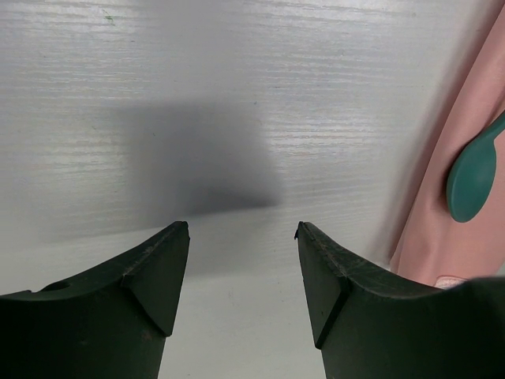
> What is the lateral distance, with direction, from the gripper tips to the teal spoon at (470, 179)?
My estimate is 123 millimetres to the right.
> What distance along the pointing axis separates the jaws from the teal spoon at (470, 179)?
Roughly 28 millimetres.
